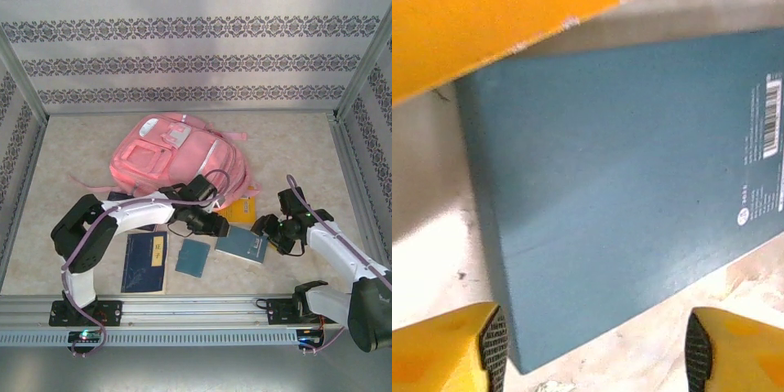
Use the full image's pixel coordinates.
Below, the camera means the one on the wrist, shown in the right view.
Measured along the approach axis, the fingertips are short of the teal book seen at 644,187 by 5.7 cm.
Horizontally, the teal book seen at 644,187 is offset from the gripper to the right.
